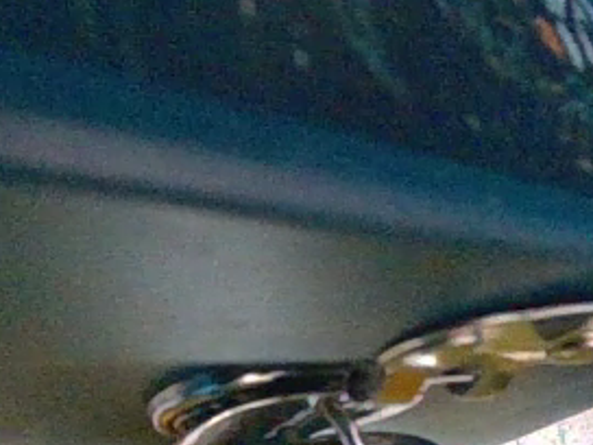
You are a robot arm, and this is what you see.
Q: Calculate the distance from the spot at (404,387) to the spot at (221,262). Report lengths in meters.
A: roughly 0.028 meters
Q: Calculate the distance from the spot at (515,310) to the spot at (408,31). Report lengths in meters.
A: roughly 0.022 meters
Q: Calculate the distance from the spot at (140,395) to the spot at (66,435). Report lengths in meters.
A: roughly 0.012 meters
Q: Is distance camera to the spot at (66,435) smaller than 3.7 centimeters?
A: no
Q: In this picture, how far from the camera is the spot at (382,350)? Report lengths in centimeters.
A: Somewhere near 6.4 centimeters.
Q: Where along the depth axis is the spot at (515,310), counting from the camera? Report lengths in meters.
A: It's 0.061 meters away.
